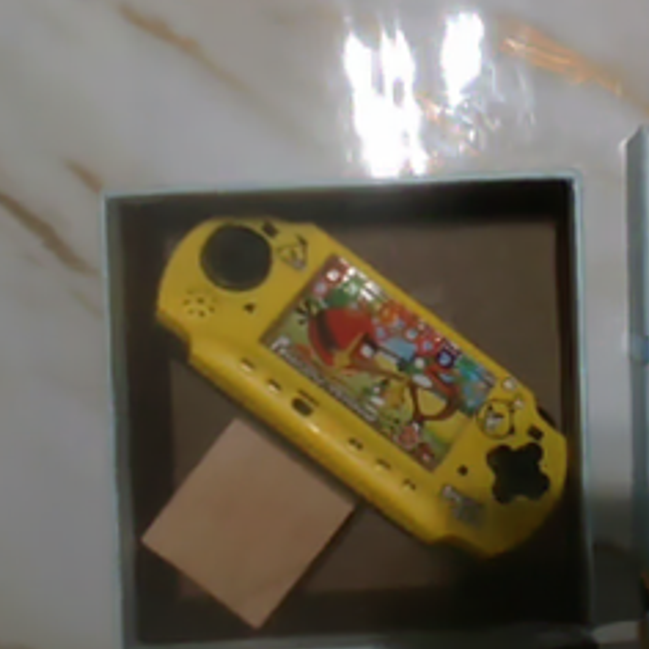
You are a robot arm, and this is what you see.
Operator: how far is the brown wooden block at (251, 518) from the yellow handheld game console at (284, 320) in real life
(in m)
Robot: ~0.066 metres
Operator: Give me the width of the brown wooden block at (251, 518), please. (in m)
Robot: ~0.046 metres
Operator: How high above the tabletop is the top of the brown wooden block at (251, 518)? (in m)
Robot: ~0.050 metres
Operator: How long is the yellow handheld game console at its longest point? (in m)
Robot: ~0.150 metres
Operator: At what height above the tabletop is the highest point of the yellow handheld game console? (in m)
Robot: ~0.050 metres
